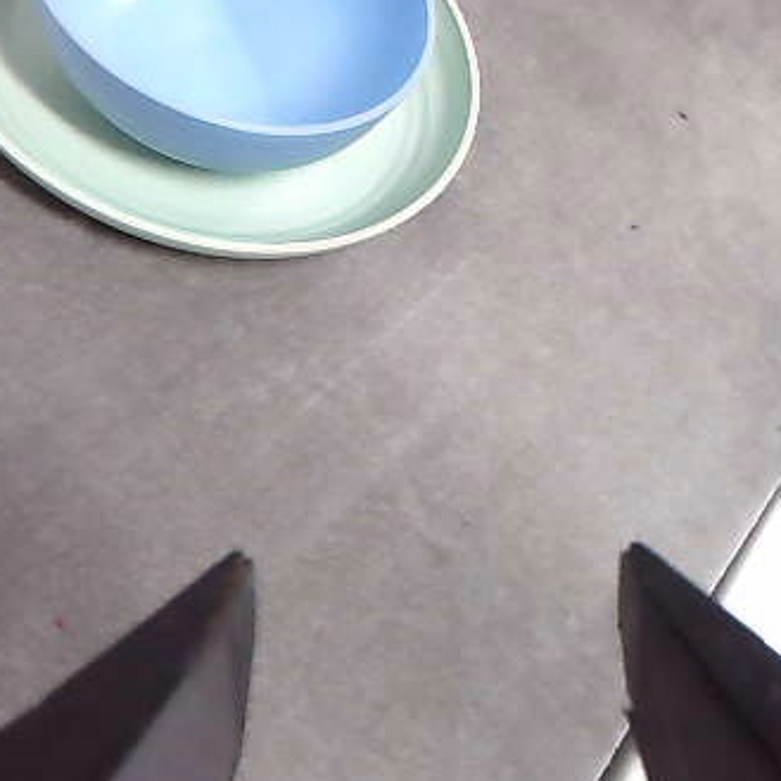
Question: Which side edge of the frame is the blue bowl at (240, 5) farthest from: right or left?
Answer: Right.

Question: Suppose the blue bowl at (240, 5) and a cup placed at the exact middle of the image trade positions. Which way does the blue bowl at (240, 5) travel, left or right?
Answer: Right.

